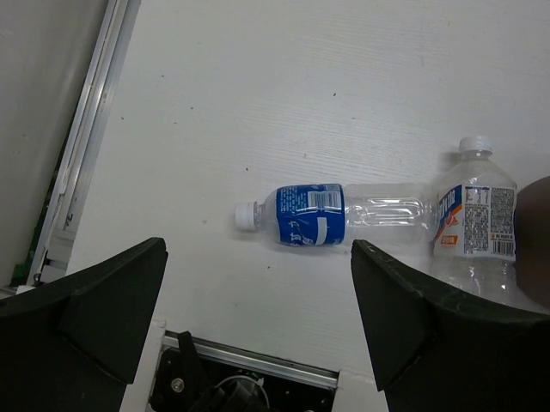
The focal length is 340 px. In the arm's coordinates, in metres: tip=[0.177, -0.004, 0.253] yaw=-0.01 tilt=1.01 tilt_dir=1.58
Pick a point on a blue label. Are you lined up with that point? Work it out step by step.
Blue label: at (310, 209)
Where the gripper would land if lowered vertically: (271, 250)
Gap right in the image ≈ 0.041 m
Gap up in the image ≈ 0.040 m
Image right, in the arm's axes = (cos(yaw), sin(yaw)) = (cos(-0.01), sin(-0.01)) = (1.000, -0.010)
Image up, in the arm's axes = (-sin(yaw), cos(yaw)) = (0.010, 1.000)
Move = gap right × image right + gap up × image up = 0.041 × (1.000, -0.010) + 0.040 × (0.010, 1.000) = (0.041, 0.040) m
Goal = tip + move = (0.177, -0.004) + (0.041, 0.040) = (0.218, 0.036) m
Length of the move = √(0.041² + 0.040²) = 0.057 m
Lined up (within 0.02 m)? 0.057 ≥ 0.02, so no
